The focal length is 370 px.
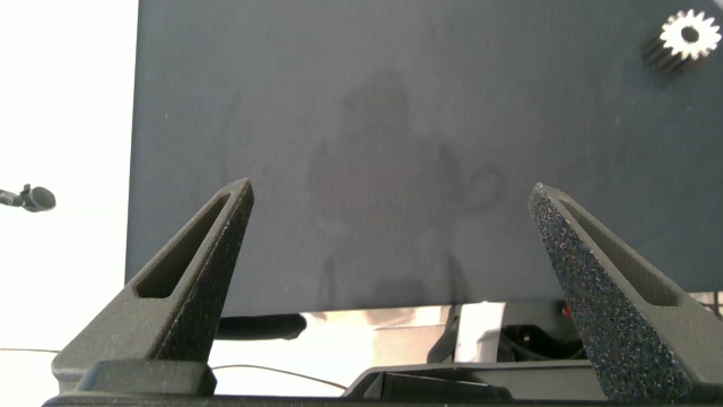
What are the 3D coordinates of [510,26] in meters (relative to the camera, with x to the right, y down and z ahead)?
(0.137, -0.162, 0.335)

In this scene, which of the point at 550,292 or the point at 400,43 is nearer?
the point at 550,292

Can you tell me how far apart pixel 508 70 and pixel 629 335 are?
0.988 feet

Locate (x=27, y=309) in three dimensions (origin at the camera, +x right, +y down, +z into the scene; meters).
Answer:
(-0.312, 0.099, 0.340)

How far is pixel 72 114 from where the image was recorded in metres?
0.365

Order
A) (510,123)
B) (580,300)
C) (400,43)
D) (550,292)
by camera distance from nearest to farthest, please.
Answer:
1. (580,300)
2. (550,292)
3. (510,123)
4. (400,43)

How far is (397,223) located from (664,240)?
21.7cm

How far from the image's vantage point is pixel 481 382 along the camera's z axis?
0.277 meters

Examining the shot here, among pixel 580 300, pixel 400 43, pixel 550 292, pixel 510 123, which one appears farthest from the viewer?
pixel 400 43

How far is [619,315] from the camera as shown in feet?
0.262

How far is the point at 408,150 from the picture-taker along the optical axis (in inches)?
12.81

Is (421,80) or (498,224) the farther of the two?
(421,80)

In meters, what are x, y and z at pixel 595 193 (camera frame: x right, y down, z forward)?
(0.197, -0.008, 0.305)

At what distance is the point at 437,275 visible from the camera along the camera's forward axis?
1.006 ft

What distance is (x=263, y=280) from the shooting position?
1.045ft

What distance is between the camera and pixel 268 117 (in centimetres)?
34.2

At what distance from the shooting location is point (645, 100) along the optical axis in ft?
1.024

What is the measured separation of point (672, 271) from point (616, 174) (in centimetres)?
8.8

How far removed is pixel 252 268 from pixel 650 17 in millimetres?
416

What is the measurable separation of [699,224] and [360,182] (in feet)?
0.912

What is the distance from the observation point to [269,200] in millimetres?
330

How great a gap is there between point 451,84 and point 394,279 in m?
0.182

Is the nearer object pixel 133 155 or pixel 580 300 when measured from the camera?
pixel 580 300
